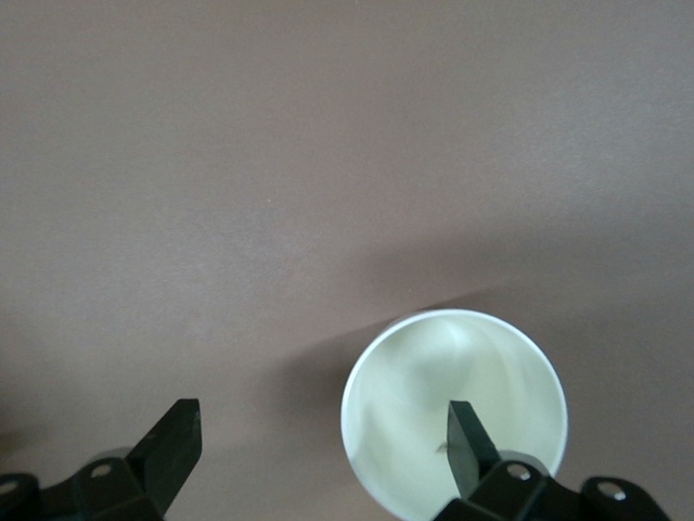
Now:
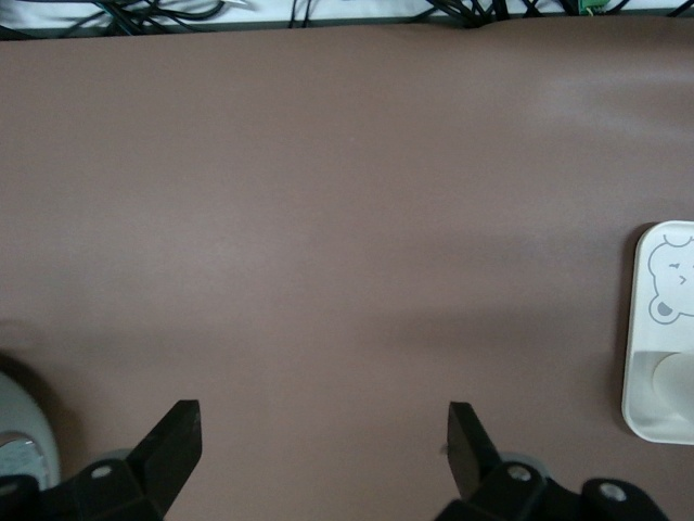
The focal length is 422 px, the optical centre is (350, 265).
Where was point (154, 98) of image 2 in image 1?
out of view
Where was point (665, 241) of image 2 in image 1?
out of view
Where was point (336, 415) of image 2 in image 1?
[411, 213]
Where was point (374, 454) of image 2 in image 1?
[502, 268]
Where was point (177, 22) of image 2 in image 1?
out of view
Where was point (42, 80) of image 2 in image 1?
out of view
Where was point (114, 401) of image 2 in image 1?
[5, 303]
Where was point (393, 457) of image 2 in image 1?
[539, 264]
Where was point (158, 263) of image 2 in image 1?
[21, 31]
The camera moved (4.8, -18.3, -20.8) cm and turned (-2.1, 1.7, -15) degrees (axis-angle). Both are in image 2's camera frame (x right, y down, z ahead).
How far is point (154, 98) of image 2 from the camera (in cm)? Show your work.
Match in image 1: out of view, so can't triangulate
Estimated depth ≈ 42.9 cm
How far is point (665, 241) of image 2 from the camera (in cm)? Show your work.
Match in image 1: out of view, so can't triangulate
Estimated depth ≈ 41.8 cm
